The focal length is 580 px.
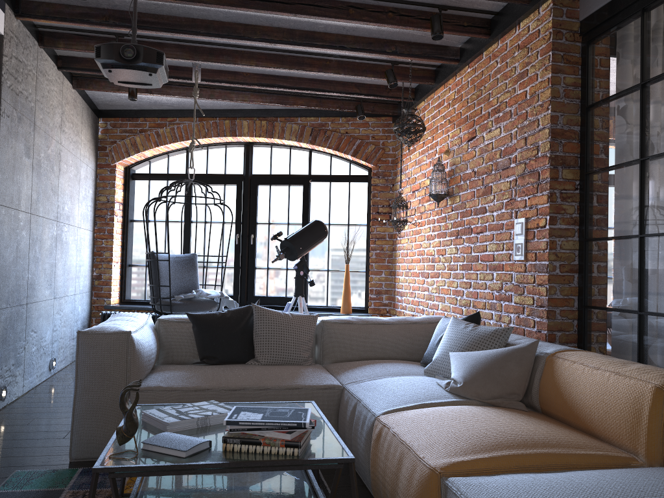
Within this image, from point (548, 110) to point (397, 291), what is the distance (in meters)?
2.95

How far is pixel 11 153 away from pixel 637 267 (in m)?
3.85

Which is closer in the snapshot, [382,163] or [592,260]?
[592,260]

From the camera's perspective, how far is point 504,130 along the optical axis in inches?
149

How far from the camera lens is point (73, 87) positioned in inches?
210

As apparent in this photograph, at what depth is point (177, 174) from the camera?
6.71 metres

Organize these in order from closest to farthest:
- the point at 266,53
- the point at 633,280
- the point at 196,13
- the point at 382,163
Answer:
the point at 633,280
the point at 196,13
the point at 266,53
the point at 382,163

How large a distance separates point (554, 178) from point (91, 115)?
4926 millimetres

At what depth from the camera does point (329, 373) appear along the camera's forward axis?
3398 millimetres

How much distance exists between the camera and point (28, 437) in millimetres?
3224

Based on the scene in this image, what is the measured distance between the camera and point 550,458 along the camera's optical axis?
6.31ft

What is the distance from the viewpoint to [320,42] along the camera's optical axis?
4218 millimetres

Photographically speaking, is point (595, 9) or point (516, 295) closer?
point (595, 9)

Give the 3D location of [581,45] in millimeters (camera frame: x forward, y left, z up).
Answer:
(3308, -1438, 1191)

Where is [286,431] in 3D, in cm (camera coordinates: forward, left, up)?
(180, 14, -56)

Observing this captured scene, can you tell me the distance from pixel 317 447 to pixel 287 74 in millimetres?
4016

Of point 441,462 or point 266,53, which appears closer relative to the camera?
point 441,462

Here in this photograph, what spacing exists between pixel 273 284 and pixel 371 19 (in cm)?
4089

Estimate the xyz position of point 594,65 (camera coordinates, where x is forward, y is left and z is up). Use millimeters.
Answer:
(3215, -1466, 1049)

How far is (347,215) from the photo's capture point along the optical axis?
44.3m

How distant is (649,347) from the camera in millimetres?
2738

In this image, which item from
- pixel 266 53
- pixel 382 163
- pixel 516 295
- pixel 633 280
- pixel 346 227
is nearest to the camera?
pixel 633 280

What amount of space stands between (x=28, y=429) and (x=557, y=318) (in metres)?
3.13
